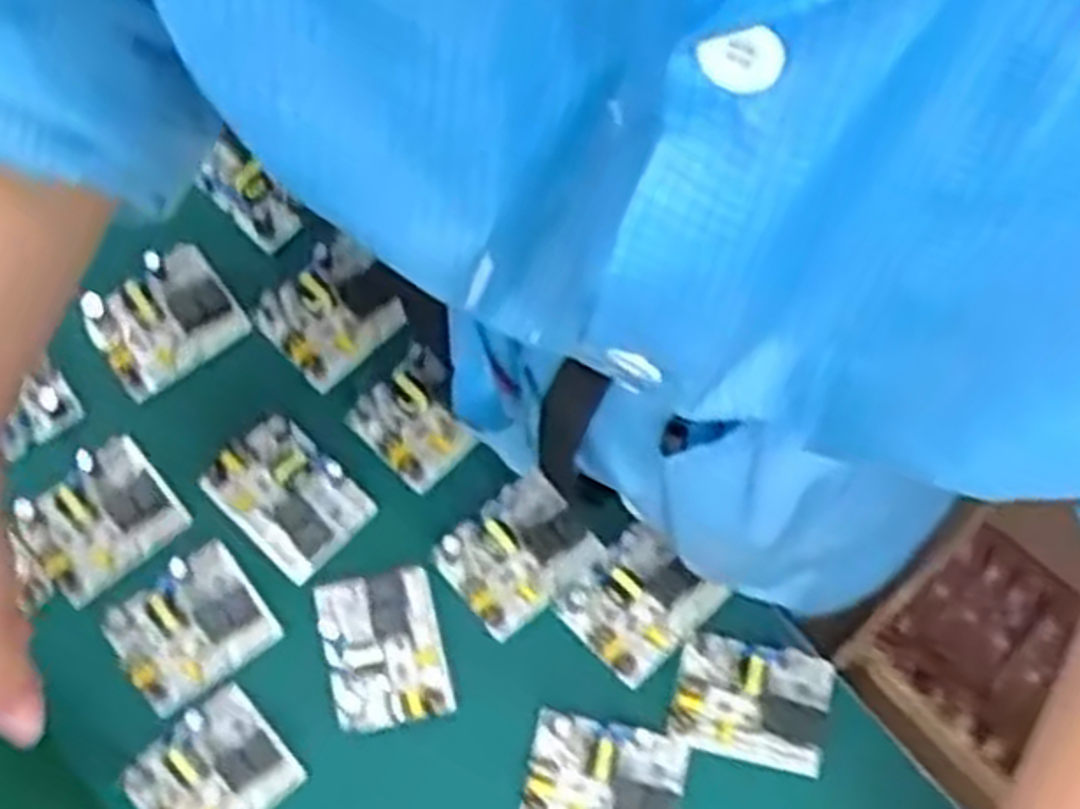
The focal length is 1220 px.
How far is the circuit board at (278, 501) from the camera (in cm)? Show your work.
Edges: (231, 439), (342, 550)
Real size ≈ 8.8 cm
Size in pixels = √((342 - 231)² + (550 - 439)²) = 157 px
Depth = focal length × real size / size in pixels = 1220 × 8.8 / 157 = 68.4 cm
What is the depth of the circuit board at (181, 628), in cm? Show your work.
Edges: (121, 673), (251, 582)
Real size ≈ 8.6 cm
Size in pixels = √((251 - 121)² + (673 - 582)²) = 159 px
Depth = focal length × real size / size in pixels = 1220 × 8.6 / 159 = 66.0 cm
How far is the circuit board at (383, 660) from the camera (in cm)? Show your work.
Edges: (367, 575), (401, 727)
Real size ≈ 8.4 cm
Size in pixels = √((401 - 367)² + (727 - 575)²) = 156 px
Depth = focal length × real size / size in pixels = 1220 × 8.4 / 156 = 65.7 cm
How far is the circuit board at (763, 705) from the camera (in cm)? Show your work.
Edges: (673, 689), (829, 721)
Real size ≈ 8.6 cm
Size in pixels = √((829 - 673)² + (721 - 689)²) = 159 px
Depth = focal length × real size / size in pixels = 1220 × 8.6 / 159 = 66.0 cm
